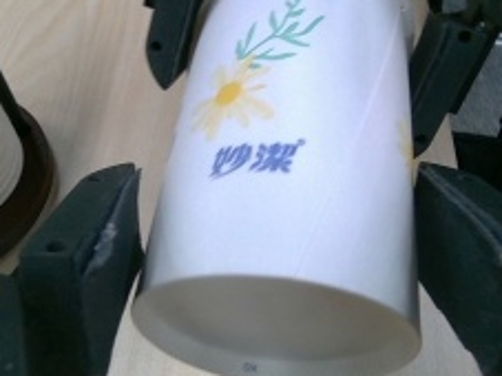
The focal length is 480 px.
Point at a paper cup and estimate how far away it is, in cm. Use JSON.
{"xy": [277, 301], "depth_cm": 7.0}
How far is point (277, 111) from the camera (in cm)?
7.6
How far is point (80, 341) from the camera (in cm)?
6.9
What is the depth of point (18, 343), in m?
0.056
